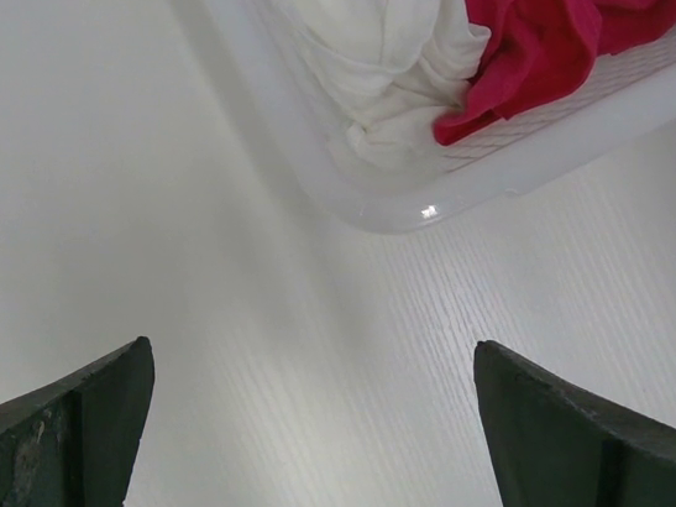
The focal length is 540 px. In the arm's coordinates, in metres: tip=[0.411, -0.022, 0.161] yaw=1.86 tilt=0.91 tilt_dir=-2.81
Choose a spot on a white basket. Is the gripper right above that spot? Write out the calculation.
White basket: at (494, 162)
Going straight down, the gripper lands at: (330, 324)
Error right in the image ≈ 0.060 m
Error up in the image ≈ 0.062 m
Image right, in the arm's axes = (cos(yaw), sin(yaw)) = (cos(1.86), sin(1.86)) = (-0.285, 0.958)
Image up, in the arm's axes = (-sin(yaw), cos(yaw)) = (-0.958, -0.285)
Move = error right × image right + error up × image up = 0.060 × (-0.285, 0.958) + 0.062 × (-0.958, -0.285) = (-0.076, 0.040) m
New position = tip + move = (0.411, -0.022) + (-0.076, 0.040) = (0.335, 0.018) m
Distance to move = √((-0.076)² + 0.040²) = 0.086 m
Lined up (within 0.02 m)? 0.086 ≥ 0.02, so no
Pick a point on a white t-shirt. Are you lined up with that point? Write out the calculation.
White t-shirt: at (383, 40)
Going straight down, the gripper lands at: (330, 324)
Error right in the image ≈ 0.024 m
Error up in the image ≈ 0.123 m
Image right, in the arm's axes = (cos(yaw), sin(yaw)) = (cos(1.86), sin(1.86)) = (-0.285, 0.958)
Image up, in the arm's axes = (-sin(yaw), cos(yaw)) = (-0.958, -0.285)
Move = error right × image right + error up × image up = 0.024 × (-0.285, 0.958) + 0.123 × (-0.958, -0.285) = (-0.125, -0.012) m
New position = tip + move = (0.411, -0.022) + (-0.125, -0.012) = (0.286, -0.034) m
Distance to move = √((-0.125)² + (-0.012)²) = 0.126 m
Lined up (within 0.02 m)? 0.126 ≥ 0.02, so no
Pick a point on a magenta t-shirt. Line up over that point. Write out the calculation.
Magenta t-shirt: at (569, 27)
Going straight down, the gripper lands at: (330, 324)
Error right in the image ≈ 0.102 m
Error up in the image ≈ 0.128 m
Image right, in the arm's axes = (cos(yaw), sin(yaw)) = (cos(1.86), sin(1.86)) = (-0.285, 0.958)
Image up, in the arm's axes = (-sin(yaw), cos(yaw)) = (-0.958, -0.285)
Move = error right × image right + error up × image up = 0.102 × (-0.285, 0.958) + 0.128 × (-0.958, -0.285) = (-0.152, 0.061) m
New position = tip + move = (0.411, -0.022) + (-0.152, 0.061) = (0.259, 0.039) m
Distance to move = √((-0.152)² + 0.061²) = 0.164 m
Lined up before the move (within 0.02 m)? 0.164 ≥ 0.02, so no
